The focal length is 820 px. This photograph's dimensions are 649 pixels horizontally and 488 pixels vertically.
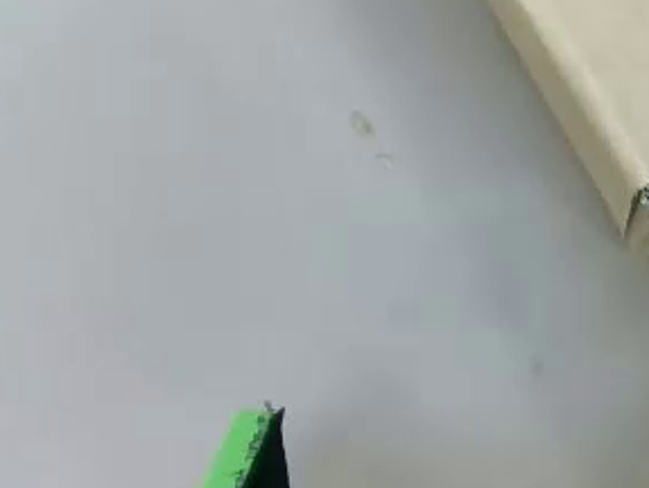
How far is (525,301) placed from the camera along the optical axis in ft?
0.767

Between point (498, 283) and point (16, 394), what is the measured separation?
0.177m

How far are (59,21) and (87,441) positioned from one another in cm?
15.3

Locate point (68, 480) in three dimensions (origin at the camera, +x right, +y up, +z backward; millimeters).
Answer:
(-93, -83, -275)

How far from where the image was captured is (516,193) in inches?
9.35

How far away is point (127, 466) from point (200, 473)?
0.091 feet

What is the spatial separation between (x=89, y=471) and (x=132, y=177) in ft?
0.336

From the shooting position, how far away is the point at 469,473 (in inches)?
9.23

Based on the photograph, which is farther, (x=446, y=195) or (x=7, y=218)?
(x=7, y=218)

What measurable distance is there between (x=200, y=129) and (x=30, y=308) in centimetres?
9.0

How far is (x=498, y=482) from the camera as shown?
0.760 feet

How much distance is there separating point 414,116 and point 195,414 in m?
0.118

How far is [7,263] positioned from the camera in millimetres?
291

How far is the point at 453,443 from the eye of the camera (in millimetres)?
237

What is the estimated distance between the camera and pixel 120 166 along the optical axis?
0.914ft

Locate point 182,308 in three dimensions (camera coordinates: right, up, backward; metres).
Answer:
(-0.047, -0.021, -0.267)

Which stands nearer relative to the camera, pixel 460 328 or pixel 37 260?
pixel 460 328

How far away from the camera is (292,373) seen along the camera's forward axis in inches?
9.97

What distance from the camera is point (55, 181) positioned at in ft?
0.941

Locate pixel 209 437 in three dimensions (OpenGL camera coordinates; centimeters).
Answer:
(-3.8, -6.2, -26.0)
